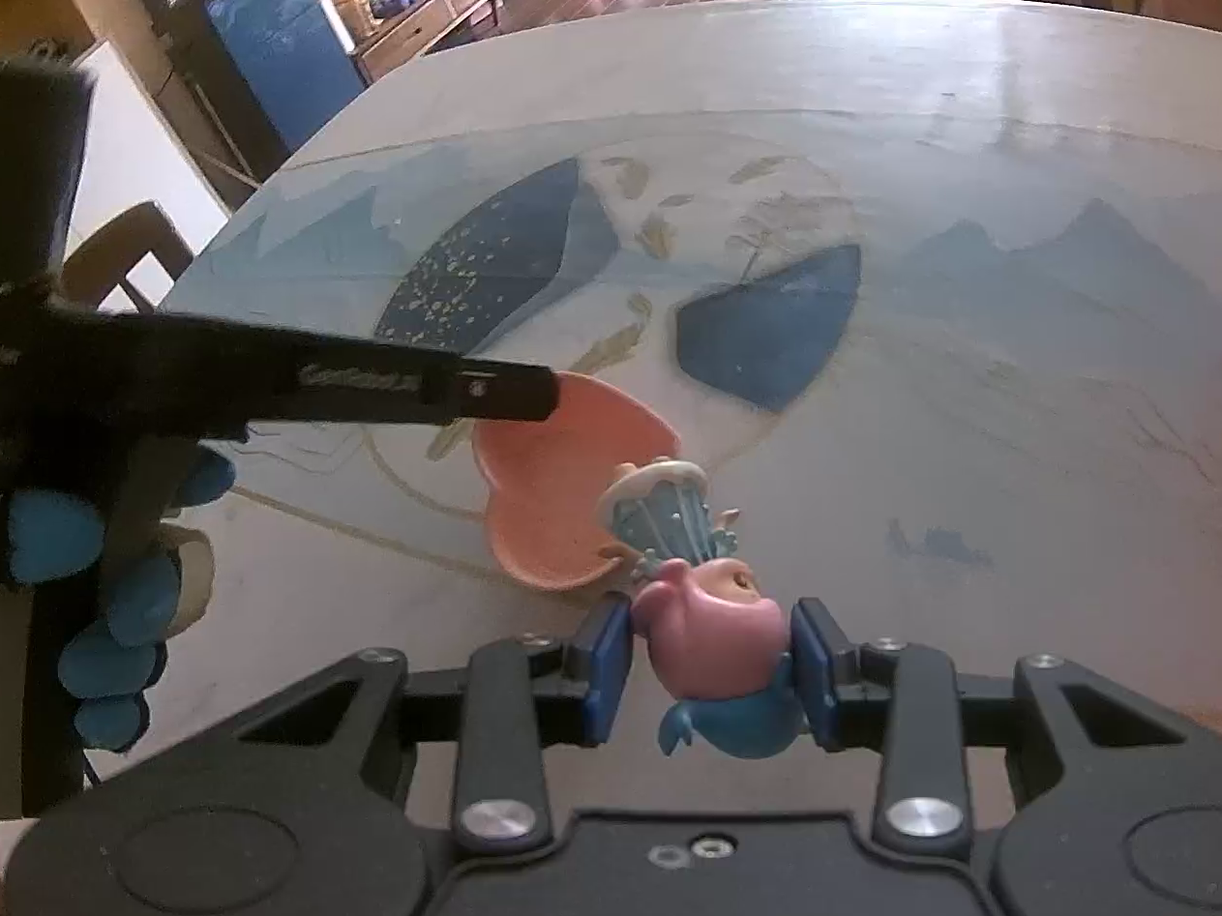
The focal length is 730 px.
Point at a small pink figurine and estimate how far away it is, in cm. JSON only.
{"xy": [716, 636], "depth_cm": 12.3}
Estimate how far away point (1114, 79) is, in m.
0.340
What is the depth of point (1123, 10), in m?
0.712
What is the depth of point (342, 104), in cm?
201.0
